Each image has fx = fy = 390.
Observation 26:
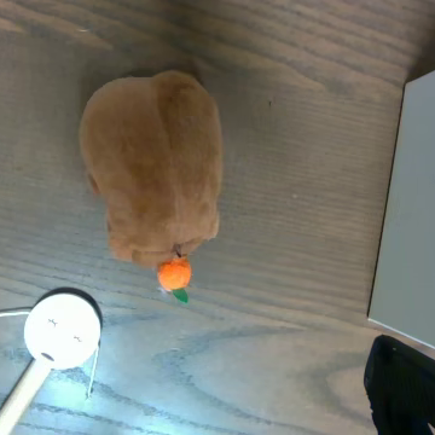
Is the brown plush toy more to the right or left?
left
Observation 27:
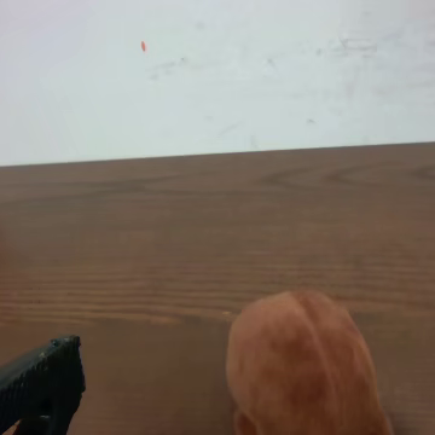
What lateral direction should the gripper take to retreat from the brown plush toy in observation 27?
left
